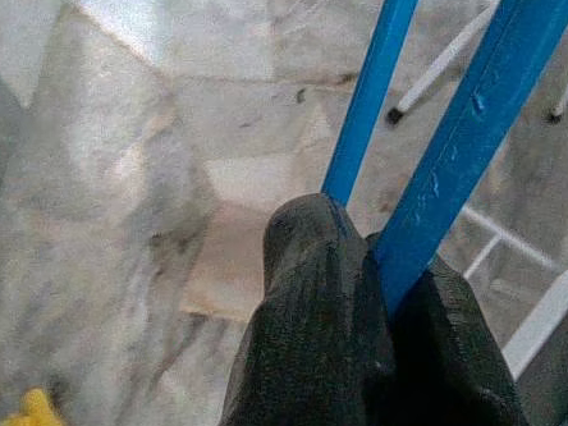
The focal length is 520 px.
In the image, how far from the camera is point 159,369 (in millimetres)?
925

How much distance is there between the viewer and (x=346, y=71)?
2.919 ft

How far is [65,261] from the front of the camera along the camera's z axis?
2.589 ft

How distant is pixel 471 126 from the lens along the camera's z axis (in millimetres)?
63

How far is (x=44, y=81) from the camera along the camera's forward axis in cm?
70.0

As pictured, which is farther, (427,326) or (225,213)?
(225,213)

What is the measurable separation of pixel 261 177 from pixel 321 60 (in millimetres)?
219

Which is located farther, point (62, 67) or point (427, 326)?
point (62, 67)

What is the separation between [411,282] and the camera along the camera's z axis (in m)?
0.07

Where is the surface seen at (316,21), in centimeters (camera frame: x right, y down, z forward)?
(5.3, -31.1, 84.1)

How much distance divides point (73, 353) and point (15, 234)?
22.5cm

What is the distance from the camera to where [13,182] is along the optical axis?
0.72m

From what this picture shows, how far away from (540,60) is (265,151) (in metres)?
0.82

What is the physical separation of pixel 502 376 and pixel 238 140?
2.643ft

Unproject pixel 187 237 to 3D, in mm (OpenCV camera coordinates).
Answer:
(-162, 41, 865)

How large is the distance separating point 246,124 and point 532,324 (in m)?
0.54

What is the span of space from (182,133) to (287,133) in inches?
7.03

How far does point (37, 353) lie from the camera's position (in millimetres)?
816

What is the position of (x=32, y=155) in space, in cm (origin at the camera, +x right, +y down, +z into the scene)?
(-34.6, -7.9, 72.2)

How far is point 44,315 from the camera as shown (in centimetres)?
80.0

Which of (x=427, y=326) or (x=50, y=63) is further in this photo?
(x=50, y=63)
